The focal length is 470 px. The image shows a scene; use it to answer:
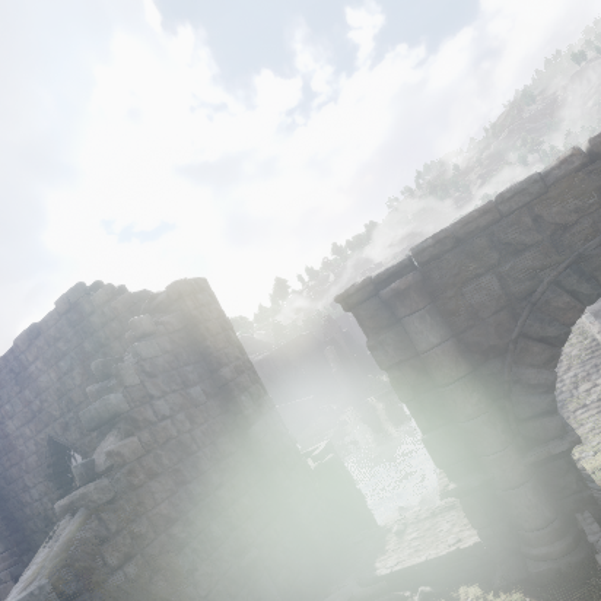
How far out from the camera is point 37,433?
12.9m

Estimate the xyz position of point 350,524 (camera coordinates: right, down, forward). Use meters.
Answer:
(1.31, 5.89, 11.51)

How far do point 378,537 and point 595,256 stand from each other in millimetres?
7095

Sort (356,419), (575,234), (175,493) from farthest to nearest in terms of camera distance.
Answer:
1. (356,419)
2. (175,493)
3. (575,234)

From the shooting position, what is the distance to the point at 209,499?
828 cm

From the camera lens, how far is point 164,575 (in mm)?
6665

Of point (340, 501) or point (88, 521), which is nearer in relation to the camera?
point (88, 521)

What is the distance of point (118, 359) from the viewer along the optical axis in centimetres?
900

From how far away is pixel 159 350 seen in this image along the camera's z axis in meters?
9.30

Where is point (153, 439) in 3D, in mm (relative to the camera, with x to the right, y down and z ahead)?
(-2612, 2515, 8013)

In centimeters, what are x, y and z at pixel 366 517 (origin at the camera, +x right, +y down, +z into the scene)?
(180, 594, 1203)

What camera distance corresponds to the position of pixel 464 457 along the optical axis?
7490 millimetres

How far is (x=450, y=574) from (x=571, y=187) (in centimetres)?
666

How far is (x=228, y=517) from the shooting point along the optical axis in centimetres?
841

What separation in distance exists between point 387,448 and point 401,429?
2.45 metres

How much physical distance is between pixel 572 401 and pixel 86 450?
639 inches

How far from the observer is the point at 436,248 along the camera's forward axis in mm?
7556

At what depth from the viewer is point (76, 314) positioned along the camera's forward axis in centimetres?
1188

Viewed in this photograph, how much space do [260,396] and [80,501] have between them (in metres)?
4.98

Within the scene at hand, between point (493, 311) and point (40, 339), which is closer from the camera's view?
point (493, 311)

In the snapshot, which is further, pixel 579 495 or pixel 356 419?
pixel 356 419

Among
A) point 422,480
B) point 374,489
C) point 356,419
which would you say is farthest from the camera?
point 356,419

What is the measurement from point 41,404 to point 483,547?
11661mm
